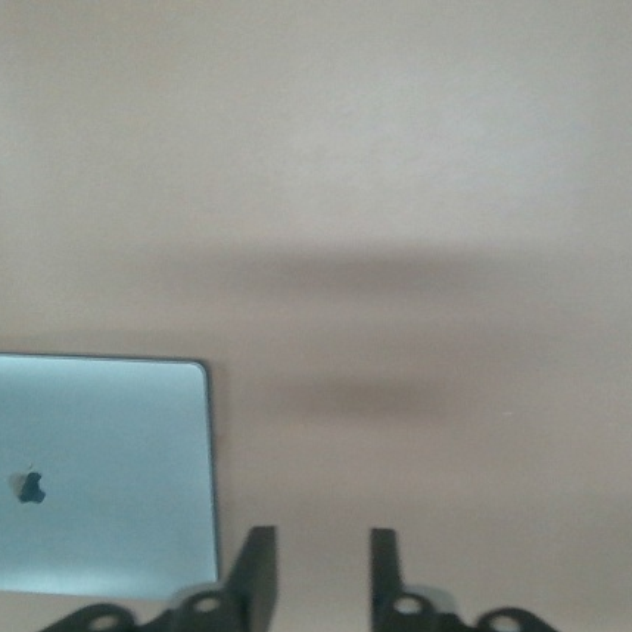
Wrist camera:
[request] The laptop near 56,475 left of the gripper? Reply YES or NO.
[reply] YES.
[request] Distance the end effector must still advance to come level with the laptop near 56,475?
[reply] 28.9 centimetres.
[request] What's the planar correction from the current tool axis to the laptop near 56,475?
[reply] 23.4 centimetres to the left; 7.0 centimetres down.
